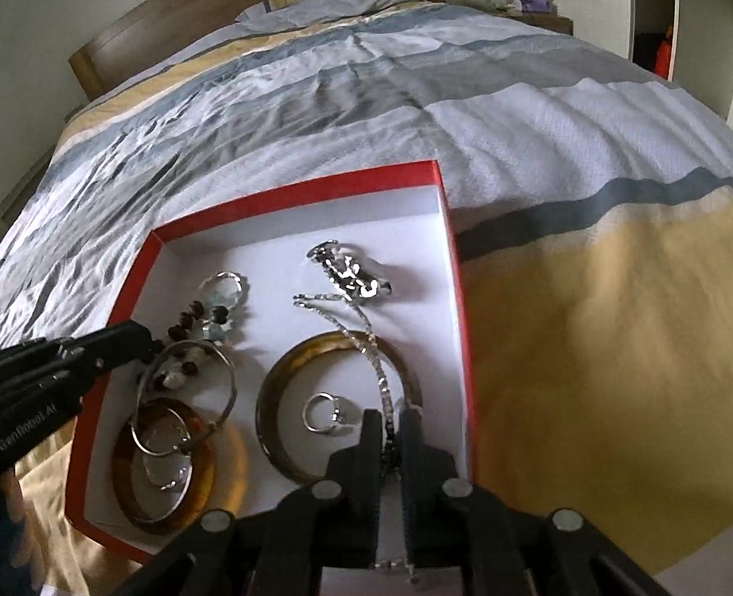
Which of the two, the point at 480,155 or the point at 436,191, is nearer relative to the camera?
the point at 436,191

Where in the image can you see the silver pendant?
(350, 276)

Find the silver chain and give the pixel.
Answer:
[377,367]

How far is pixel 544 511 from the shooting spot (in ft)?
0.339

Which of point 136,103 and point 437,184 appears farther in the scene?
point 136,103

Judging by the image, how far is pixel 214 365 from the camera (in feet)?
0.610

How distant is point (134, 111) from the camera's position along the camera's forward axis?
3.136 ft

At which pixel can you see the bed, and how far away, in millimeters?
[657,294], 133 millimeters

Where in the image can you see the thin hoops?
(187, 394)

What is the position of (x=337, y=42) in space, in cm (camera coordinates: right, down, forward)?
(-7.4, -57.9, 66.2)

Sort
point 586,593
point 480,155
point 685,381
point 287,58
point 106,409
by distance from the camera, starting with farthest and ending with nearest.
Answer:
point 287,58
point 480,155
point 106,409
point 685,381
point 586,593

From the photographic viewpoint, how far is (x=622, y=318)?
13.4cm

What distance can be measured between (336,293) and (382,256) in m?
0.033

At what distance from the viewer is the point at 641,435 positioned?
0.342 ft

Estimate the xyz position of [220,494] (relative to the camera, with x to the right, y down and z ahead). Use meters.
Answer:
(-0.071, 0.091, 0.141)

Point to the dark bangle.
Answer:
(278,394)

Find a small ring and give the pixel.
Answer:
(318, 411)

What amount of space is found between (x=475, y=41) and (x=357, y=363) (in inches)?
22.34

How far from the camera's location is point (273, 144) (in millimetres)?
322

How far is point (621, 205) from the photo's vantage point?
16.7 cm

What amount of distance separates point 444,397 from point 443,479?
0.207 ft

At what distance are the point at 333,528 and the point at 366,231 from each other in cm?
17.3

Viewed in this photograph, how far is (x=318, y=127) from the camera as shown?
0.322 m
